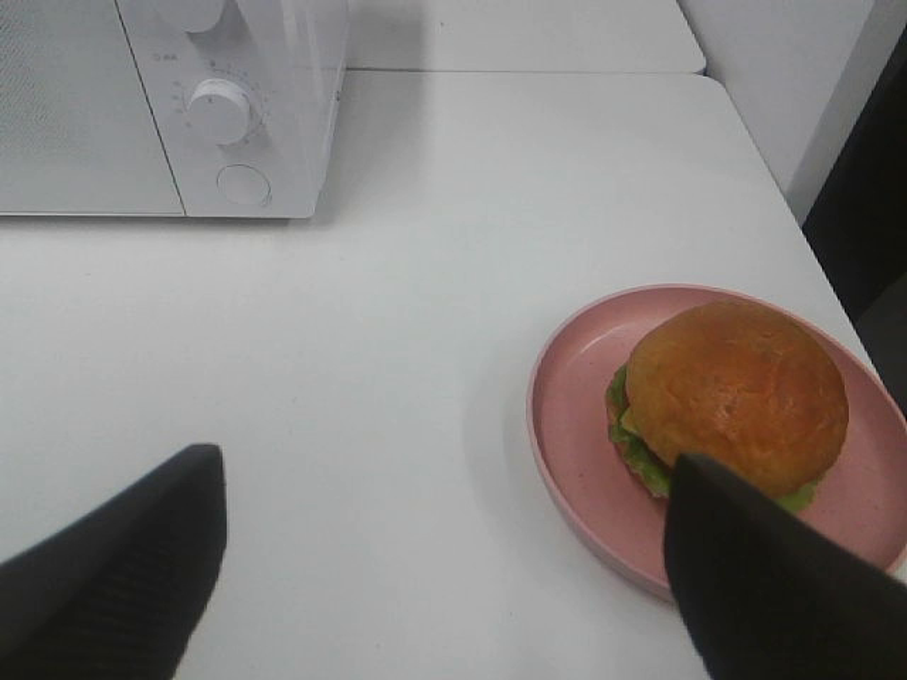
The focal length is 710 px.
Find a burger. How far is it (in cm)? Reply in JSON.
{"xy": [737, 390], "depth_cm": 31.3}
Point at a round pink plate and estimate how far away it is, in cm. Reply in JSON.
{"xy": [566, 411], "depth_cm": 41.5}
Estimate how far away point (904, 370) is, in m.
0.533
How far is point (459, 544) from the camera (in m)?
0.362
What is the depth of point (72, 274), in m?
0.493
